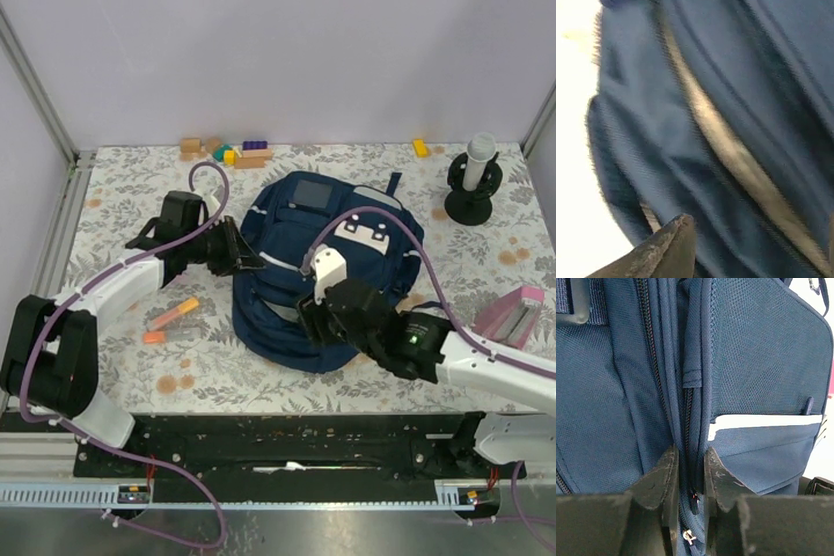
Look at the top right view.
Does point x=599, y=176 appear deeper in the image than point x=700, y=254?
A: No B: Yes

B

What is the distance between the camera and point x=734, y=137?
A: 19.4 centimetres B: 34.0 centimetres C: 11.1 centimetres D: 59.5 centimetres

A

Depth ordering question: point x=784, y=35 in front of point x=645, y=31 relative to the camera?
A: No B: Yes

B

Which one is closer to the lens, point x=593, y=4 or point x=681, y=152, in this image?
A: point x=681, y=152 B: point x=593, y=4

A

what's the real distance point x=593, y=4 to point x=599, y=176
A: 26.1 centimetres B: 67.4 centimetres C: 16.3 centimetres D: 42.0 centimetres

C

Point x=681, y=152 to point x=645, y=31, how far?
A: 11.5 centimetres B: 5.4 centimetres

B

